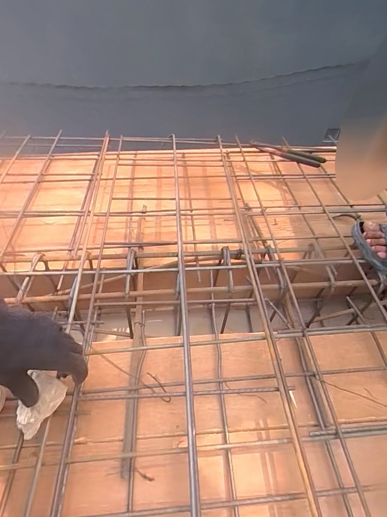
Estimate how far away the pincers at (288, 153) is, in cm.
84.8
